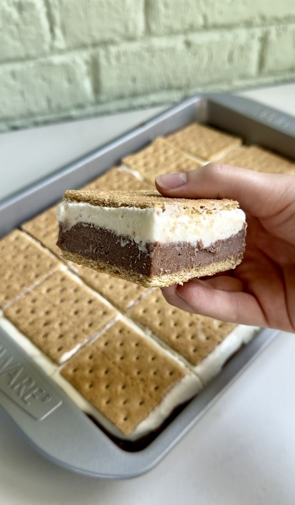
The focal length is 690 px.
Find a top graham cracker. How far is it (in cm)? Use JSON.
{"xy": [147, 200], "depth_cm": 29.7}
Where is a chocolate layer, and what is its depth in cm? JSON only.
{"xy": [154, 253], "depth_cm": 29.1}
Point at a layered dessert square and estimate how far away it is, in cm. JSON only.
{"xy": [150, 235], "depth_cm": 28.8}
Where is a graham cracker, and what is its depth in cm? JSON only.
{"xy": [153, 279], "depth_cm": 29.5}
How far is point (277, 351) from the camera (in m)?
0.376
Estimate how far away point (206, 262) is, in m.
0.323
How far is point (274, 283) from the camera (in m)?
0.367
